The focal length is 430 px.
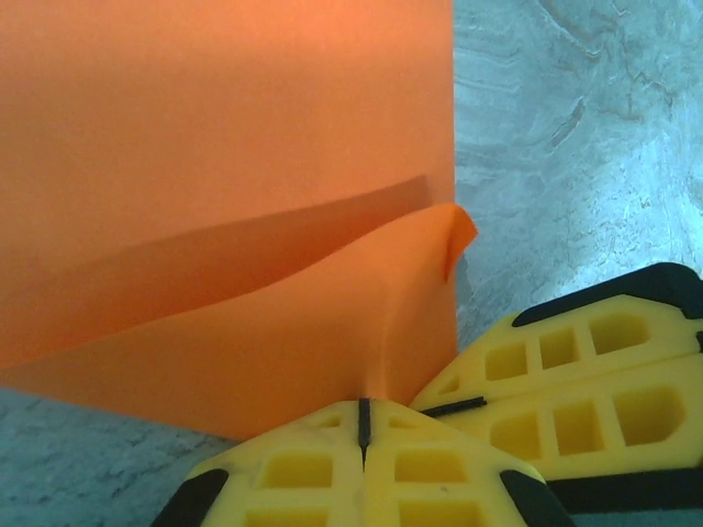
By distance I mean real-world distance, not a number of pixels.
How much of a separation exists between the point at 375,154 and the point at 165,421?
0.198 ft

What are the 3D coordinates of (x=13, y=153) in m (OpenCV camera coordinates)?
(-0.041, -0.013, 0.051)

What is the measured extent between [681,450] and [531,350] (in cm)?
3.5

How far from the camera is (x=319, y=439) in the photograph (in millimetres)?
71

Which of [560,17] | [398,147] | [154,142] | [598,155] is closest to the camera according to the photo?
[154,142]

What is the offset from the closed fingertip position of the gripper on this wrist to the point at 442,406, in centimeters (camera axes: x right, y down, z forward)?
(1.8, -0.2, 0.6)

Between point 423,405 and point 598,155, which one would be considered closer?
point 423,405

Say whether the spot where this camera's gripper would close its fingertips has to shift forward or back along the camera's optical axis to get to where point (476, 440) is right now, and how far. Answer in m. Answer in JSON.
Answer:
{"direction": "back", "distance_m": 0.022}

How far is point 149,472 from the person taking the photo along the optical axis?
0.07 m

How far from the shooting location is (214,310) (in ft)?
0.23

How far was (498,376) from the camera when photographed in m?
0.10

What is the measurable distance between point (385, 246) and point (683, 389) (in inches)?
2.26

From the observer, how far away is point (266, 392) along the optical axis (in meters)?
0.08

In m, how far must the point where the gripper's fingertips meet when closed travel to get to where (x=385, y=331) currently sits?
0.02

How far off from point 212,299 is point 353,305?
1.14 inches

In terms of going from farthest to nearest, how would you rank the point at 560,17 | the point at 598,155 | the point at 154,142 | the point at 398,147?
the point at 598,155 → the point at 560,17 → the point at 398,147 → the point at 154,142

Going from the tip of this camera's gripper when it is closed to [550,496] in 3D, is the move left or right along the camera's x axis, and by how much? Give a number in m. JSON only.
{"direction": "right", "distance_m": 0.024}

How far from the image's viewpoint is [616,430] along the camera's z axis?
0.07 meters

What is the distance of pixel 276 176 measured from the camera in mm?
73

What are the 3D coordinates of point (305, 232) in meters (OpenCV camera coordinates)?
(-0.009, -0.006, 0.078)

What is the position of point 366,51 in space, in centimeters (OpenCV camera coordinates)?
(0.2, -4.0, 8.1)

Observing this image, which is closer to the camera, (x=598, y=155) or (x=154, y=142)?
(x=154, y=142)

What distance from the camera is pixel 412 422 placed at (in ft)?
0.26

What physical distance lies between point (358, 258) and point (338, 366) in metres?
0.02

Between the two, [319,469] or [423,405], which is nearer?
[319,469]

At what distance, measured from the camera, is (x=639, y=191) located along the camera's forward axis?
19.2cm
